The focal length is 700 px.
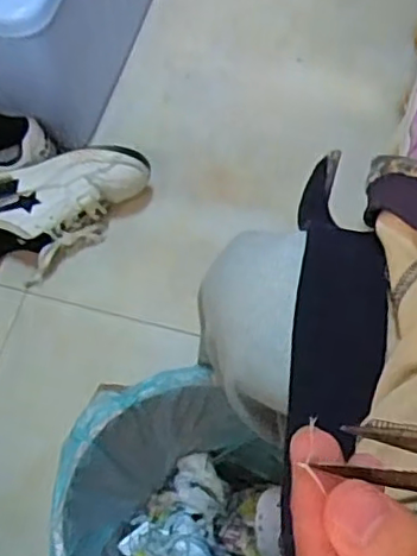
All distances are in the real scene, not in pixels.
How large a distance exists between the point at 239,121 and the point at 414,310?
0.81 metres

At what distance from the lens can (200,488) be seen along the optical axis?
0.81 metres

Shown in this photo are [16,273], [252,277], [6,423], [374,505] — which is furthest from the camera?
[16,273]

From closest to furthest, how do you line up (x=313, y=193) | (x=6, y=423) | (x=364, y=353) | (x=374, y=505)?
1. (x=374, y=505)
2. (x=364, y=353)
3. (x=313, y=193)
4. (x=6, y=423)

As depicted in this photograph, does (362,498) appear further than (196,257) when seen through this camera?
No

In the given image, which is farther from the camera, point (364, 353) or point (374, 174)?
point (364, 353)

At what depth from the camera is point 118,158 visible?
0.99m

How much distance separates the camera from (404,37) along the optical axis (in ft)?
3.80

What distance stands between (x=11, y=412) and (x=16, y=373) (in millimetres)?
54

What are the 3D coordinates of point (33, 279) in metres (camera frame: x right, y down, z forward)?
(-0.243, 0.006, 1.021)

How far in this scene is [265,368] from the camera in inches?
15.52

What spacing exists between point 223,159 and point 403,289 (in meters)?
0.76

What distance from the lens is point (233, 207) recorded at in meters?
1.04

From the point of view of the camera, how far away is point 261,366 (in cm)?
39.5

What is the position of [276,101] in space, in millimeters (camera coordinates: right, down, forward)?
(109, -273, 1141)

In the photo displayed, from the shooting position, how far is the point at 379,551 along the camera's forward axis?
155mm

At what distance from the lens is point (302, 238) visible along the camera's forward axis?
1.356ft

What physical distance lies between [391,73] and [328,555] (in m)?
1.08

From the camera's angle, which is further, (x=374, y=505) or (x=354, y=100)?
(x=354, y=100)

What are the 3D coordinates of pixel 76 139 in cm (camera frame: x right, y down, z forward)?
(-18.7, -19.5, 107.1)

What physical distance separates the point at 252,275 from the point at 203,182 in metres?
0.69

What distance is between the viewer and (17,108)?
104.6 cm

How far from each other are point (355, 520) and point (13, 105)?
3.200 feet
